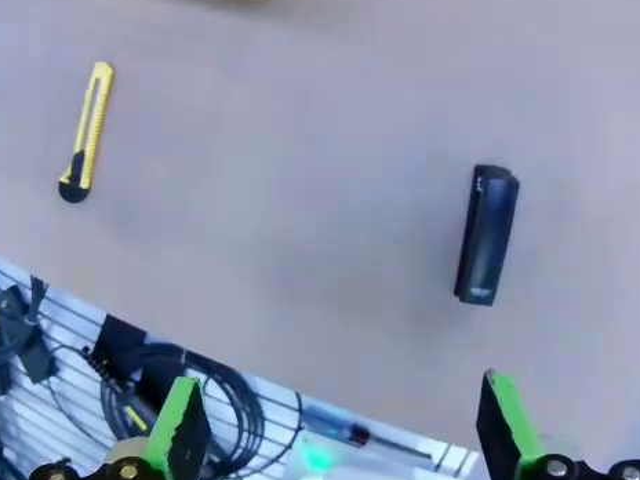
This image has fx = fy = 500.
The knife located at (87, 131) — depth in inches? 18.2 inches from the camera.
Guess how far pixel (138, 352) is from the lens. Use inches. That's 25.1 inches.
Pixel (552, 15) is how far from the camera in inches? It's roughly 15.4 inches from the lens.
